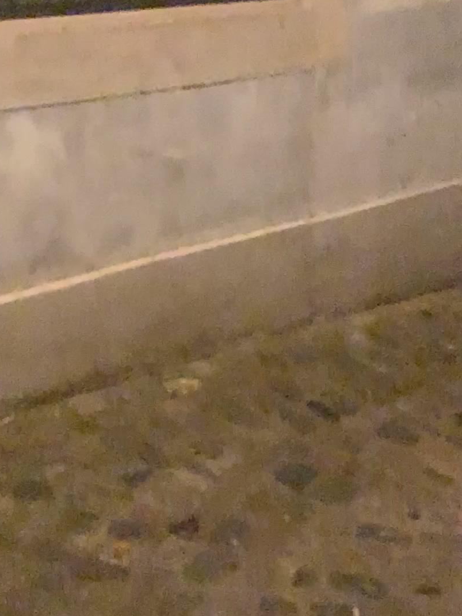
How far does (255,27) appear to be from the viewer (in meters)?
2.52

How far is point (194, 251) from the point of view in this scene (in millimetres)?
2589

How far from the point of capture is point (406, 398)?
2489mm

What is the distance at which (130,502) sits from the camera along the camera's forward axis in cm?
204

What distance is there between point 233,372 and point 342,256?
0.62m

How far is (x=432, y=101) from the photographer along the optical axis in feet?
9.93

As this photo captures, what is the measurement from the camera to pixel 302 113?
2704 mm

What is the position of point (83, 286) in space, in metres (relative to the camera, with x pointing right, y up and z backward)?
(-0.39, 0.06, -2.38)

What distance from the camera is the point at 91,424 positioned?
232cm

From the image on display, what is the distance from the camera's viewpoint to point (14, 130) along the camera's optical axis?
7.06 feet

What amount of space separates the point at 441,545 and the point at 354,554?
185mm

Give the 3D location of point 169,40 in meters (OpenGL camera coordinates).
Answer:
(-0.16, 0.68, -2.36)

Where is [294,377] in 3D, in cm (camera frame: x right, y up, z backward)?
(18, -20, -260)

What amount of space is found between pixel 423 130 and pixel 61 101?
1.34 metres

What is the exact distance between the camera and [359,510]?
78.4 inches
